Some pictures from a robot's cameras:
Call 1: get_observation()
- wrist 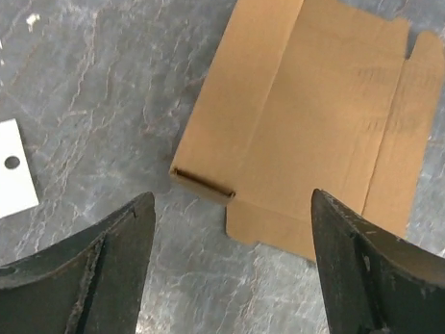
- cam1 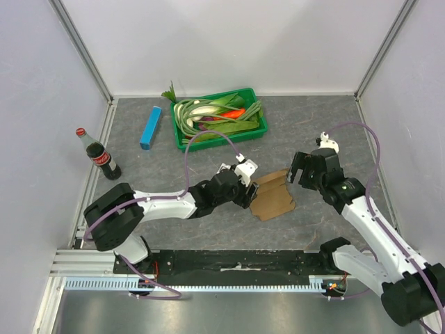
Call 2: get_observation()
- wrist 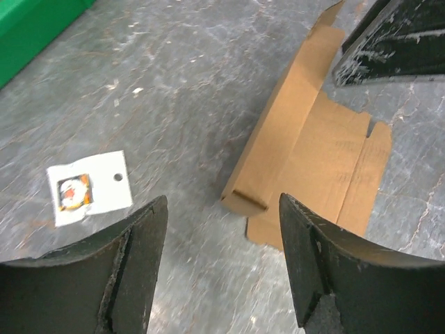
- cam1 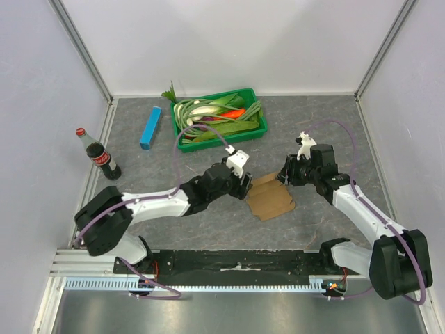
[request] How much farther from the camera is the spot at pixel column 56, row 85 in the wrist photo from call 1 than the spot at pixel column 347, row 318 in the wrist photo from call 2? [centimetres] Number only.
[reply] 15.5
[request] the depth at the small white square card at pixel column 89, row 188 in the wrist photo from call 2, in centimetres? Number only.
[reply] 22.9
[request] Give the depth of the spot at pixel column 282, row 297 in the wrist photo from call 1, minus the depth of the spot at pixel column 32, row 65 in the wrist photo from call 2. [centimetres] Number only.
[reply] -4.5
